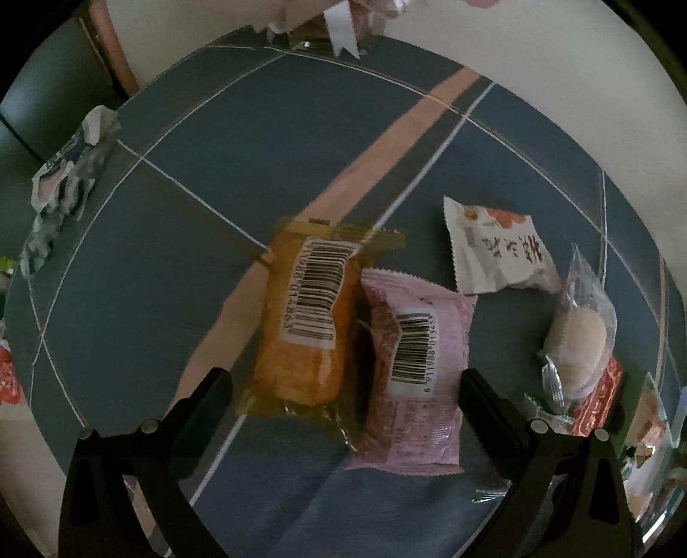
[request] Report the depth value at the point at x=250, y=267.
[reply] About 151 millimetres from the camera.
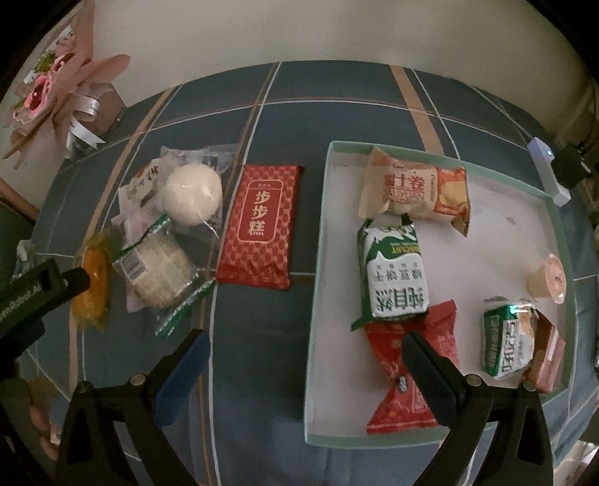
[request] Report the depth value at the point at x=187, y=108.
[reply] About 269 millimetres from the camera.
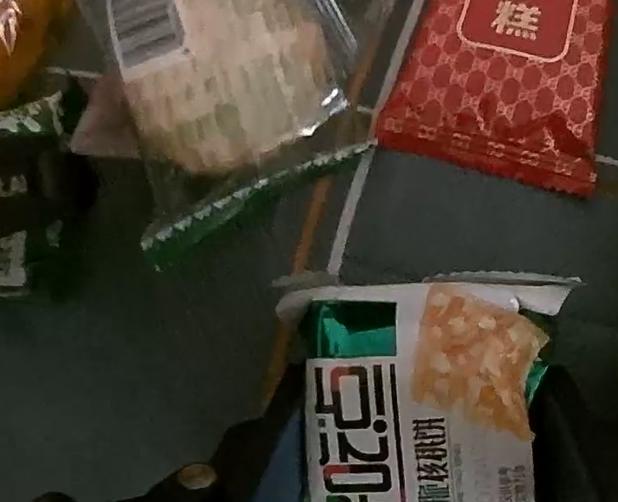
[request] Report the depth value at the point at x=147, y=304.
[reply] About 147 millimetres from the camera.
